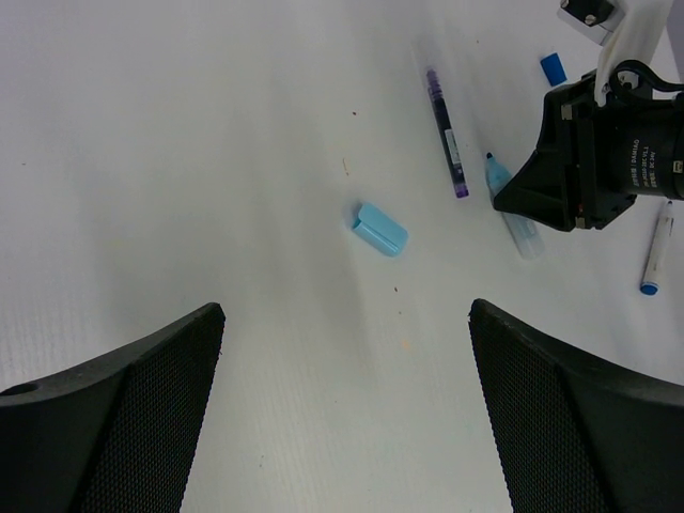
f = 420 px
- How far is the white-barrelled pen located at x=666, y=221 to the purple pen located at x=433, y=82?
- Straight line: 35.8 cm.
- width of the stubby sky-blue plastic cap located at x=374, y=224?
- That'd be about 2.3 cm.
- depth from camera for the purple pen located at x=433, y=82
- Roughly 35.7 cm.
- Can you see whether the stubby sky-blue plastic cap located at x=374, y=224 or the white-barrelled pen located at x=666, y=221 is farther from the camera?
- The white-barrelled pen, I'd say.
